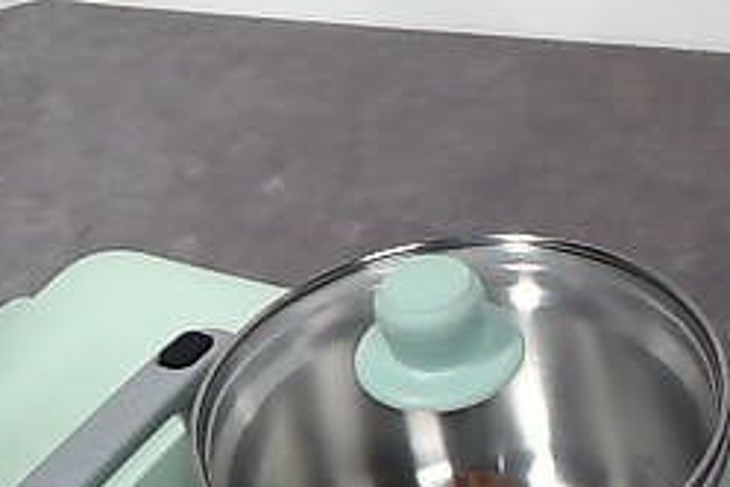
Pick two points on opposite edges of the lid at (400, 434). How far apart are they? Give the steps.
Actual span: about 15.0 cm
Edges: (201, 463), (726, 388)
Apparent span = sqrt((726 - 201)^2 + (463 - 388)^2) = 530 px
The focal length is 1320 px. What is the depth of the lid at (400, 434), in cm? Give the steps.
Depth = focal length * actual span / apparent span = 1320 * 15.0 / 530 = 37.4 cm
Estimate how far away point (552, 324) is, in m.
0.415
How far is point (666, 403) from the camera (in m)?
0.385
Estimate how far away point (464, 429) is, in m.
0.415
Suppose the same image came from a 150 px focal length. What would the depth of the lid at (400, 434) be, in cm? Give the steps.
Depth = focal length * actual span / apparent span = 150 * 15.0 / 530 = 4.2 cm
